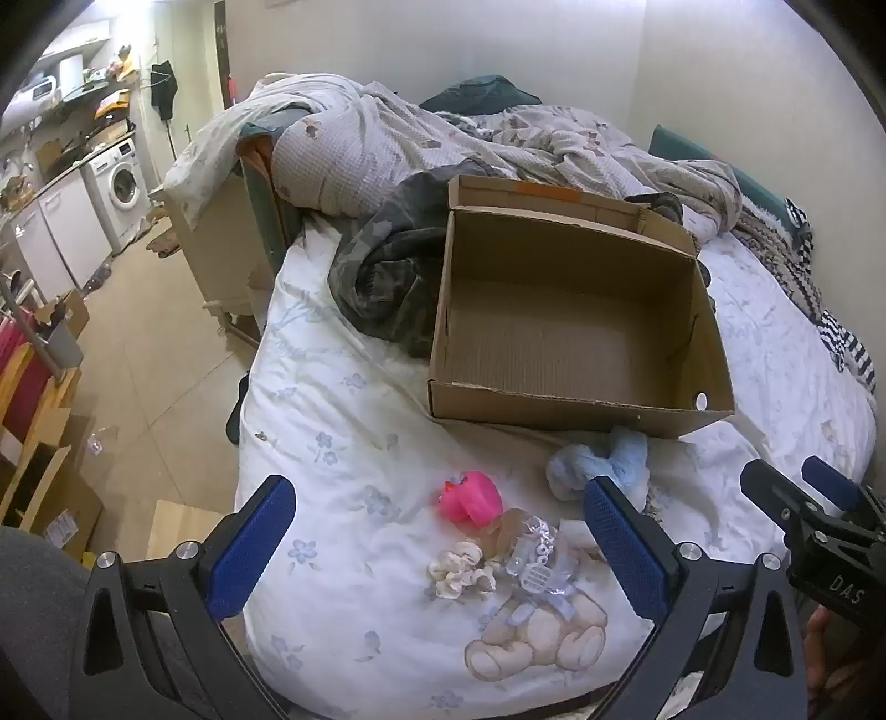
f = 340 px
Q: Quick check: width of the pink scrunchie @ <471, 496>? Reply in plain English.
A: Looks like 0.047 metres.
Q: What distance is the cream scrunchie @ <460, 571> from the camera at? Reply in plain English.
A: Estimated at 0.204 metres.
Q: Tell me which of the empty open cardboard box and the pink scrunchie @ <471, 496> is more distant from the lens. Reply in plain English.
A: The empty open cardboard box.
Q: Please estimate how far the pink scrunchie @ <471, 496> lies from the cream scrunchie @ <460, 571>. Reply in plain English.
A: I get 0.056 metres.
